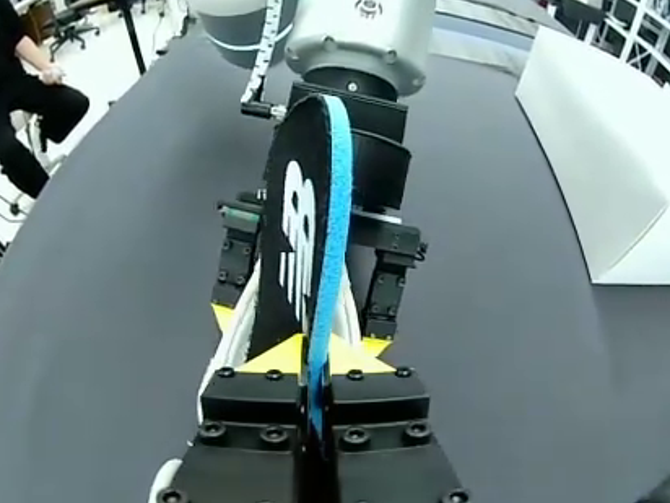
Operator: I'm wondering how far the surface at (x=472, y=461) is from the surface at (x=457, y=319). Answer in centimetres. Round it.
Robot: 12
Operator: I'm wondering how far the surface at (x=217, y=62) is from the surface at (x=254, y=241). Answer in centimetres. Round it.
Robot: 46
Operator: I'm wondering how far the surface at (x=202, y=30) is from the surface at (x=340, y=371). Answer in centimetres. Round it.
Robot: 79
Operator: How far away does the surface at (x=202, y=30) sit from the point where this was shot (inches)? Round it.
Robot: 24
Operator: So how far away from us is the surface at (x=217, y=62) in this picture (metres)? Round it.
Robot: 0.50
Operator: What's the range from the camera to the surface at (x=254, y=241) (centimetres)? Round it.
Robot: 21
